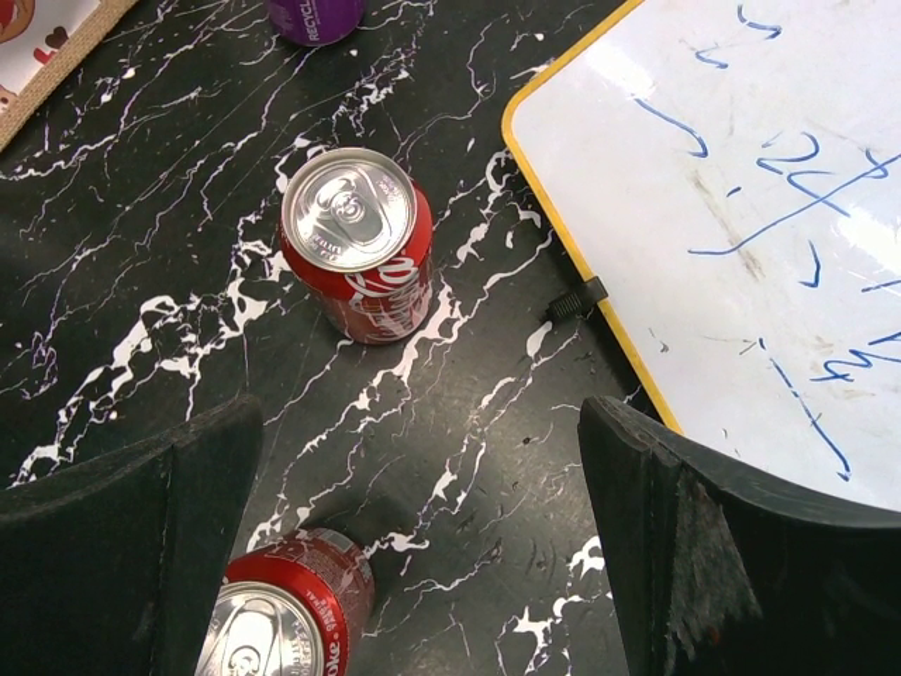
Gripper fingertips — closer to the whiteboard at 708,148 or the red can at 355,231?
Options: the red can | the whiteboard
the red can
